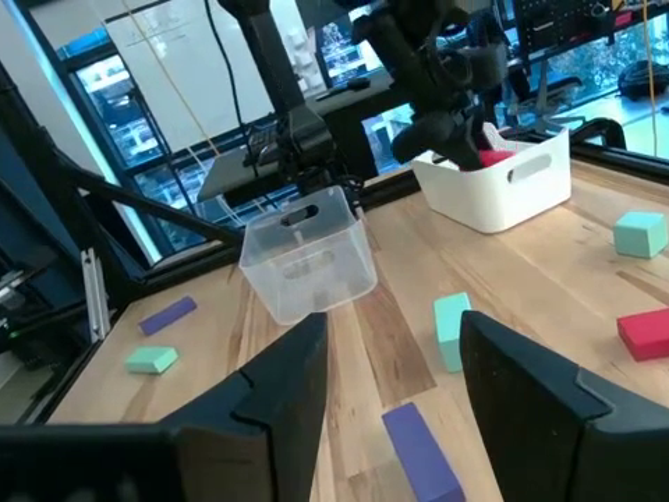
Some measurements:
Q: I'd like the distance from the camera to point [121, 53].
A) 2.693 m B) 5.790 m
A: A) 2.693 m
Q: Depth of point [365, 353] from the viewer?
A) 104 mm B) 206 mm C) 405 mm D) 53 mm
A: C) 405 mm
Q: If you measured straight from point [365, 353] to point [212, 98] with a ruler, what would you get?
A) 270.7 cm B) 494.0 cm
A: A) 270.7 cm
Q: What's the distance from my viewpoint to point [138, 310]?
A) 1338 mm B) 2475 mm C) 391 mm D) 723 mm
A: D) 723 mm
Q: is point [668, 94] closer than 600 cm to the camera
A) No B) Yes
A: B) Yes
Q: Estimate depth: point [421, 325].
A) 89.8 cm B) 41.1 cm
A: B) 41.1 cm
